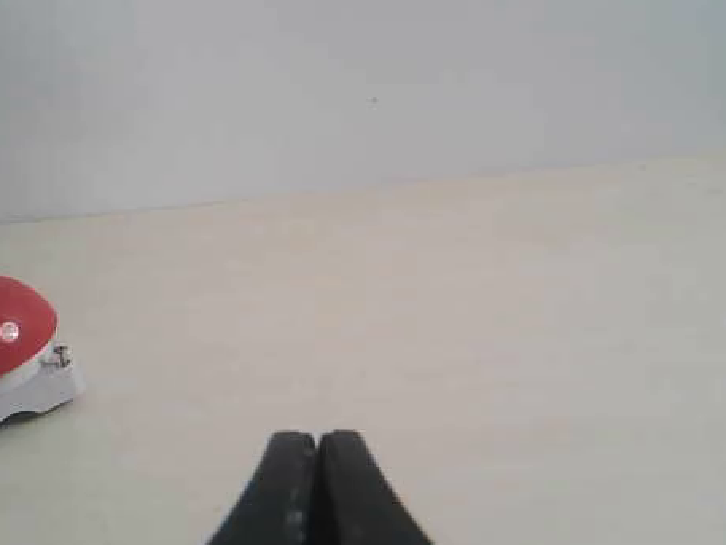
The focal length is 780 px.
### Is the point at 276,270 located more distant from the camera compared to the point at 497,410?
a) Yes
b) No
a) Yes

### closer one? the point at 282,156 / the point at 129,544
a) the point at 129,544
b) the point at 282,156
a) the point at 129,544

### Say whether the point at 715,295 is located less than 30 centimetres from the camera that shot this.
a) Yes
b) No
b) No

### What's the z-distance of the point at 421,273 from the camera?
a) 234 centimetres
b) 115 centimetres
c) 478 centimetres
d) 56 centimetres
d) 56 centimetres

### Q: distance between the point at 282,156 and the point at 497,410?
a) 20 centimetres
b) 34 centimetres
b) 34 centimetres

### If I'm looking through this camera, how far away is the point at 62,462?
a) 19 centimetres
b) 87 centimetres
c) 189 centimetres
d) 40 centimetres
d) 40 centimetres

